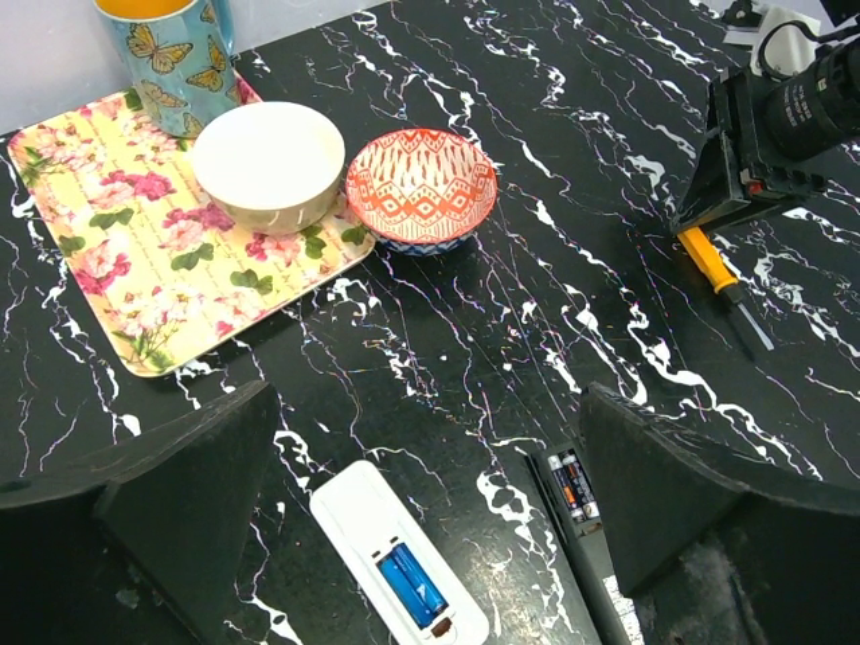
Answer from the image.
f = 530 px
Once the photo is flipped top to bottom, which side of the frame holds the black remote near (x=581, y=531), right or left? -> right
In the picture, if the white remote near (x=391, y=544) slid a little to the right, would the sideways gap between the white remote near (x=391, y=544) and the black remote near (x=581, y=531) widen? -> no
